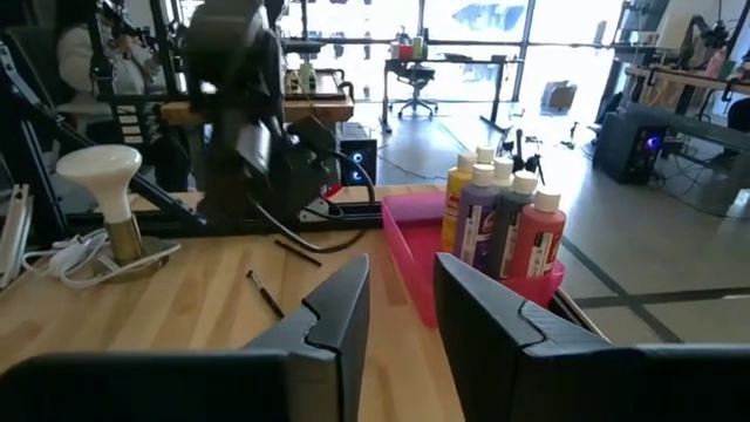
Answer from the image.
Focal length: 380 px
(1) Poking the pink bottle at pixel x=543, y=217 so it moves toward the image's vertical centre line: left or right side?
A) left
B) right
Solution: B)
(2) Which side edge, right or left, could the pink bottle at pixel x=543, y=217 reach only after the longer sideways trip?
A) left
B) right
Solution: A)
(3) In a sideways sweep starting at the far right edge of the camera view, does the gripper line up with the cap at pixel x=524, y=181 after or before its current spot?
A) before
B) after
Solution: A)
